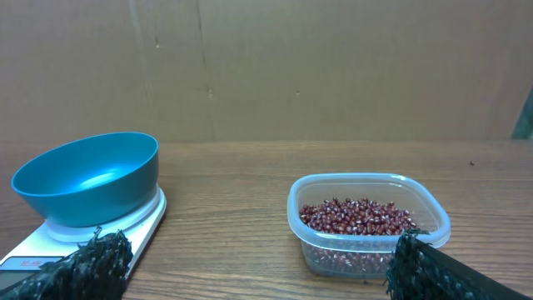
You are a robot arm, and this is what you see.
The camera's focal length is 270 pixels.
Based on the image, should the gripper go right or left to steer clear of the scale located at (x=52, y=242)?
right
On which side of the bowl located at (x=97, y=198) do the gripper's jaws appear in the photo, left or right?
right
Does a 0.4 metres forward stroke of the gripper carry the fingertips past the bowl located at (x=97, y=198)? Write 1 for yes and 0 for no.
1
